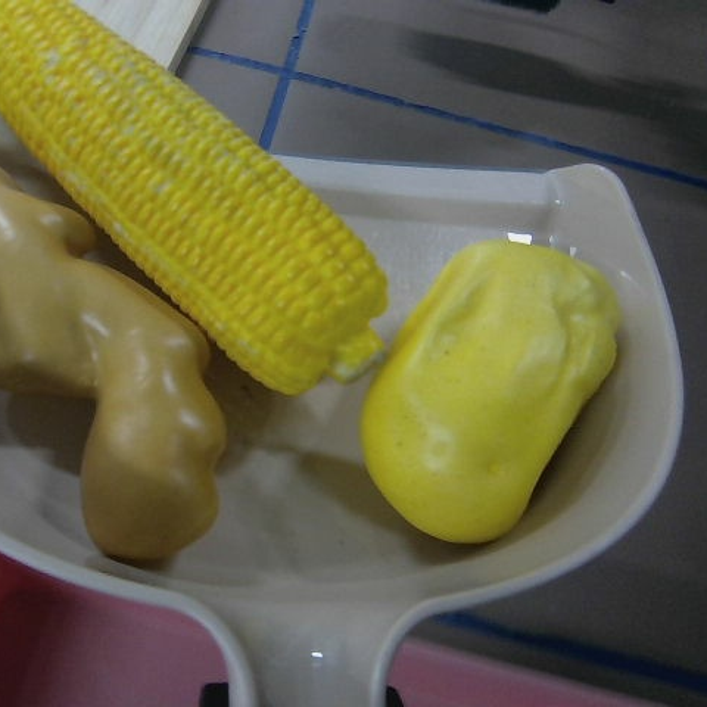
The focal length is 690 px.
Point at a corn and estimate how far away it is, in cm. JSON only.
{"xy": [254, 257], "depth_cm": 17.7}
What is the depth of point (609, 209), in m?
0.218
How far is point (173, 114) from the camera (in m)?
0.187
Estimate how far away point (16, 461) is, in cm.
19.0
